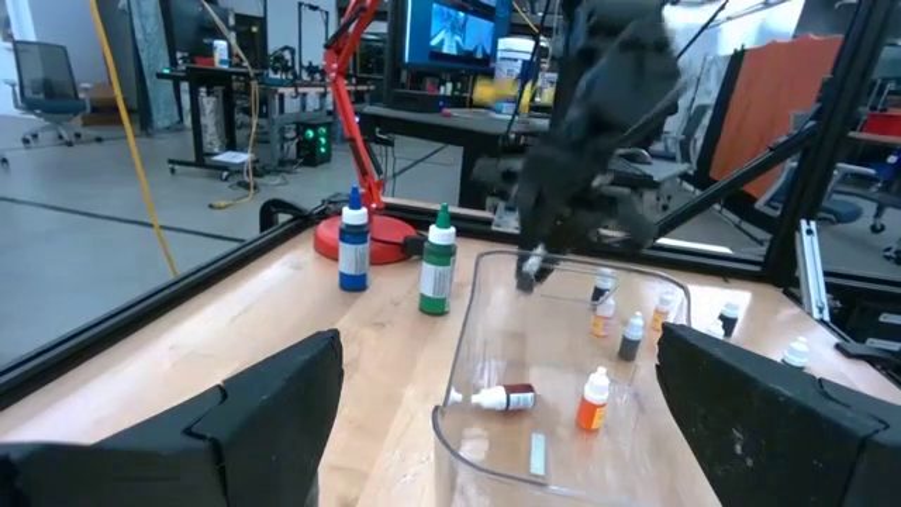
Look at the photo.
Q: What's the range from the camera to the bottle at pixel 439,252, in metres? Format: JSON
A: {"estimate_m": 0.464}
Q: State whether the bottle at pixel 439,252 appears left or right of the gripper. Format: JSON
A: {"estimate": "left"}
